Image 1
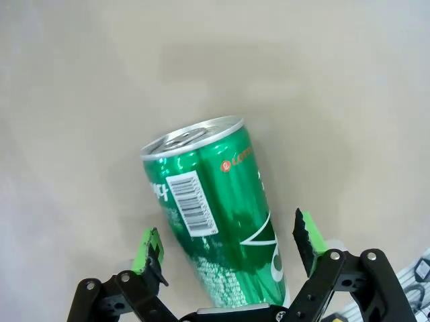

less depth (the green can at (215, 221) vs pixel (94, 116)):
green can at (215, 221)
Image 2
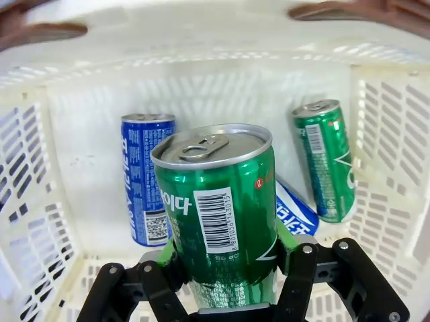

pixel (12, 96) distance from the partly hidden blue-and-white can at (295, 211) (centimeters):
31.2
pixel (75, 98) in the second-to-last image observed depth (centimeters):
13.2
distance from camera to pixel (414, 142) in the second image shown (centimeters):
16.4
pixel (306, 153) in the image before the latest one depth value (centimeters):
14.5
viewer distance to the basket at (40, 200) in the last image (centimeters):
21.9
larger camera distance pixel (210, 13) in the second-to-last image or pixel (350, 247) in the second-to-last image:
pixel (350, 247) in the second-to-last image
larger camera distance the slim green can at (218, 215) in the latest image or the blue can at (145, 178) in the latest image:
blue can
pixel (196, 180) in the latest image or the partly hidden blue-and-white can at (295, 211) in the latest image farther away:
partly hidden blue-and-white can at (295, 211) in the latest image
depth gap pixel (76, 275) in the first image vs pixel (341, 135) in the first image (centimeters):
3.5
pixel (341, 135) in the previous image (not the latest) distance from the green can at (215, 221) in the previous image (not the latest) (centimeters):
9.9
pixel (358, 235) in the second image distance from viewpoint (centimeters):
26.1
